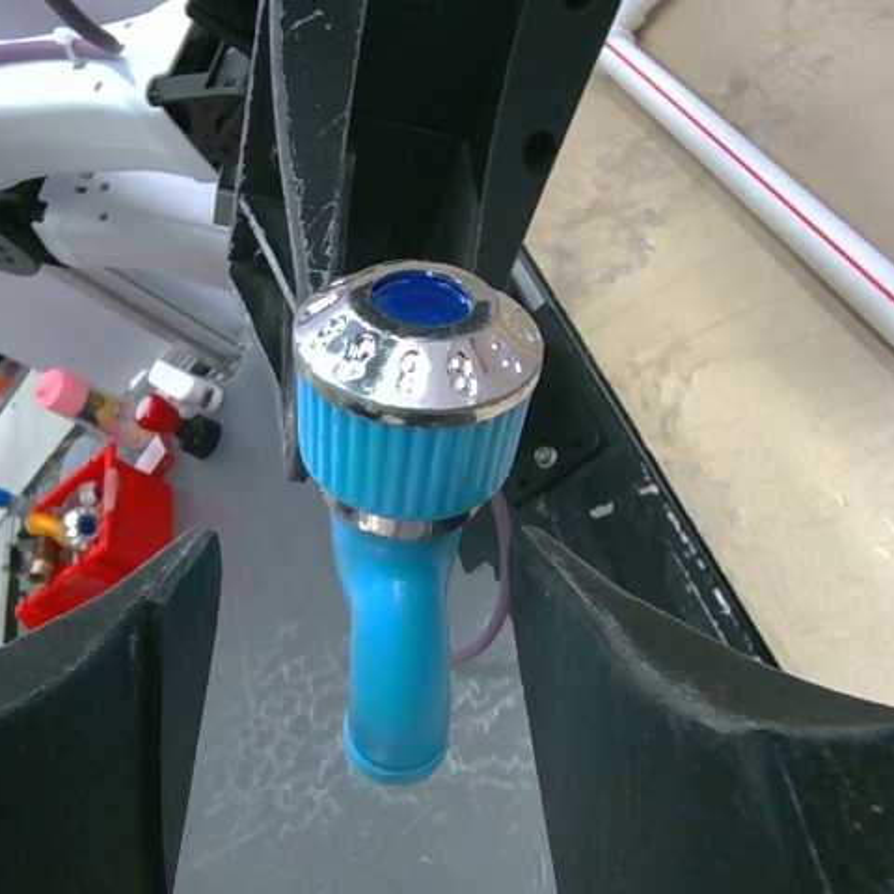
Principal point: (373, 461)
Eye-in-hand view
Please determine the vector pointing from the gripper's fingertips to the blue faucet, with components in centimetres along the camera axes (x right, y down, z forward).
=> 0.8, -3.1, -3.5
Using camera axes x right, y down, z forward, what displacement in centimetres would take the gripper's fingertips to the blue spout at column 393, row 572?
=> 0.5, 0.4, -1.4
